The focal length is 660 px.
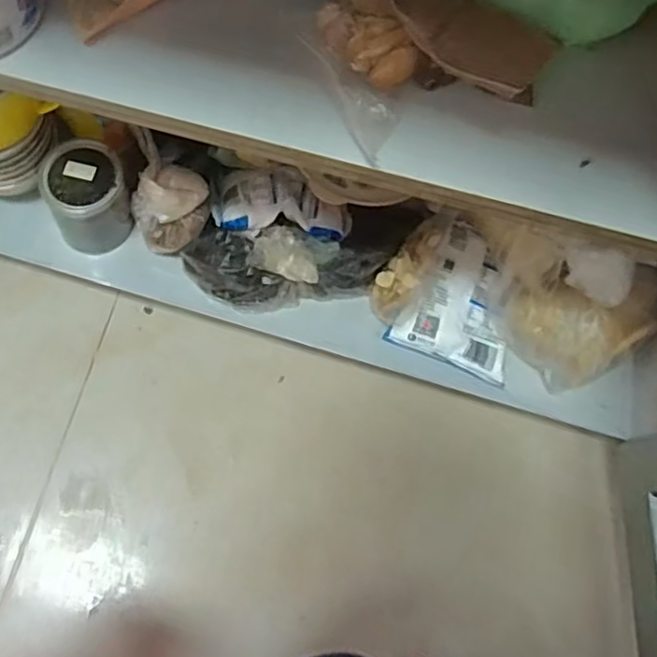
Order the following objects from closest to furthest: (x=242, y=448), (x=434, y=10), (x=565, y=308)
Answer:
(x=434, y=10) → (x=565, y=308) → (x=242, y=448)

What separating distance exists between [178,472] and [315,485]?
14.4cm

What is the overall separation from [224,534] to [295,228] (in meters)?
0.318

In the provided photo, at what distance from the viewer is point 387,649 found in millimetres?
730

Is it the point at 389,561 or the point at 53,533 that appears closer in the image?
the point at 53,533

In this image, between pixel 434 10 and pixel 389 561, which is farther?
pixel 389 561

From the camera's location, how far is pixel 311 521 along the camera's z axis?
746mm

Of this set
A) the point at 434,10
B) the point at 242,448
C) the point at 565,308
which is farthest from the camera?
the point at 242,448

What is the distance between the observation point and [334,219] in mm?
672

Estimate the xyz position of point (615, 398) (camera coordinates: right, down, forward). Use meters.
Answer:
(0.265, 0.053, 0.751)

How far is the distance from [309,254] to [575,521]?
38.8 centimetres

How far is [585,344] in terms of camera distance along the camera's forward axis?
67.6cm

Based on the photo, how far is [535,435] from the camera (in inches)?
31.59

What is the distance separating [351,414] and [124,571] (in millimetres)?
281

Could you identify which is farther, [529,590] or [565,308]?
[529,590]

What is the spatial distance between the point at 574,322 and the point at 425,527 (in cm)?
25.9

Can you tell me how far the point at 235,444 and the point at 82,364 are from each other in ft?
0.622

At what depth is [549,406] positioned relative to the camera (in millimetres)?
742

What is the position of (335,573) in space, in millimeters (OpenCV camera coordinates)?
(-7, 229, 736)

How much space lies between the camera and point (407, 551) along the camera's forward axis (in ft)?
2.482

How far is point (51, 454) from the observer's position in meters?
0.701

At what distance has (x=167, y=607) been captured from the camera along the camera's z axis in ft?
2.277

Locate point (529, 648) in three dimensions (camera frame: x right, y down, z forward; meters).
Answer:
(0.172, 0.285, 0.763)
